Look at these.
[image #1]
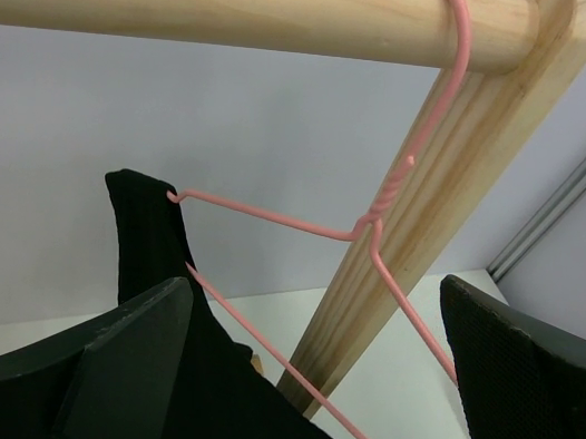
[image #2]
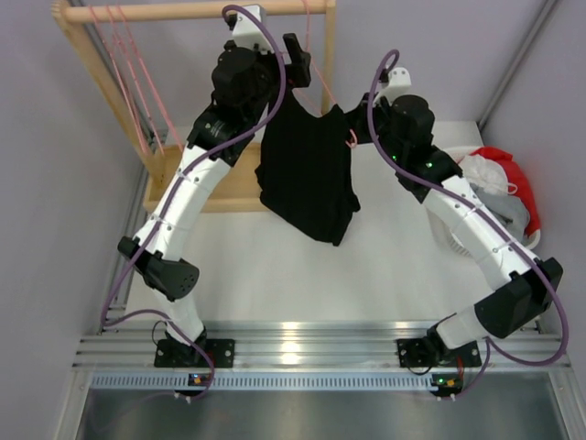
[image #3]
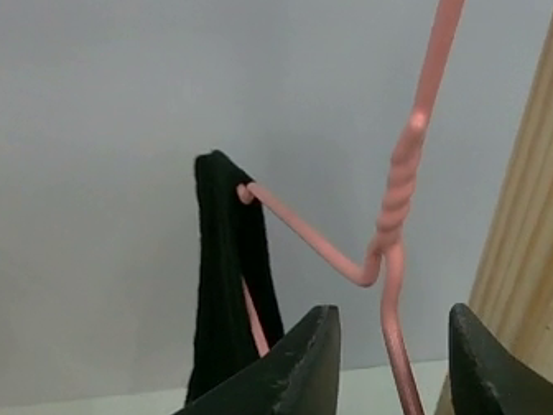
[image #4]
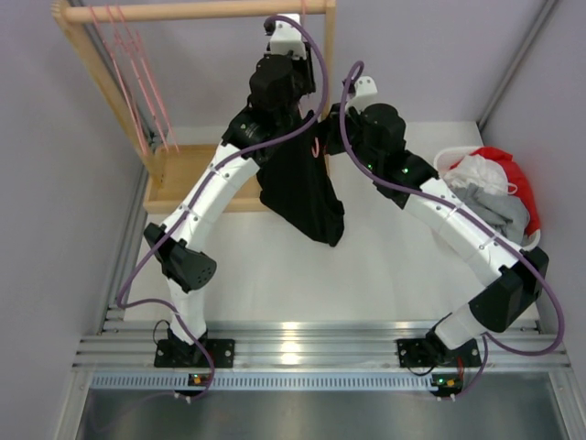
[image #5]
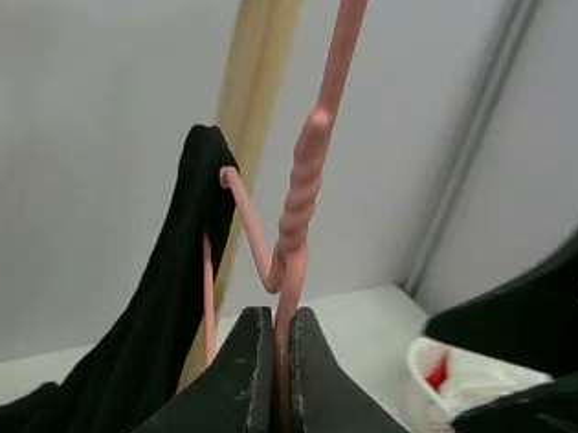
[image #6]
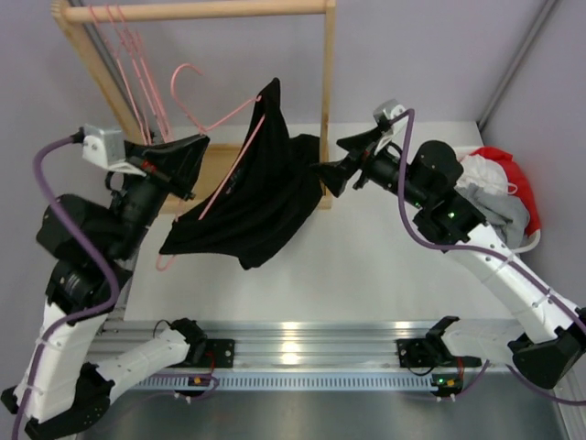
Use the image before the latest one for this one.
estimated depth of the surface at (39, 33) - 65.6cm
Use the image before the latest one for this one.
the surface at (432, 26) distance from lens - 92.8cm
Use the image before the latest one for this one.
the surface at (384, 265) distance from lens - 116.3cm
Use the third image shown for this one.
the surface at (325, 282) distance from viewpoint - 56.3cm
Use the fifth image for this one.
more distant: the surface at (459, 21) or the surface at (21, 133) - The surface at (459, 21)
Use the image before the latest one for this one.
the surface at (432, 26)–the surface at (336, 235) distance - 32.0cm
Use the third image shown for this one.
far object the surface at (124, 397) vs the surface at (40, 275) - The surface at (124, 397)
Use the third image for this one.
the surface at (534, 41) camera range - 41.0cm
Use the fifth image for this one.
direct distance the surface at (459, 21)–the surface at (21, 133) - 57.4cm
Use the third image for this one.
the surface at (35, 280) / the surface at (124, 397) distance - 18.0cm
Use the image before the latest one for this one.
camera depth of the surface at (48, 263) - 80.1cm
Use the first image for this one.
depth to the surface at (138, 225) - 30.7cm
